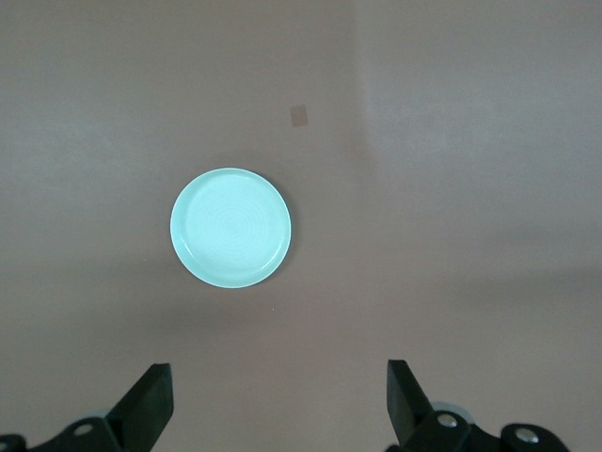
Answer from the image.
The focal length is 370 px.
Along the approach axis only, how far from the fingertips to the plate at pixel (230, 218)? Around 16.1in forward.
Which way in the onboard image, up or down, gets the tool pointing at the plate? Direction: up.
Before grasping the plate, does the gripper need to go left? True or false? True
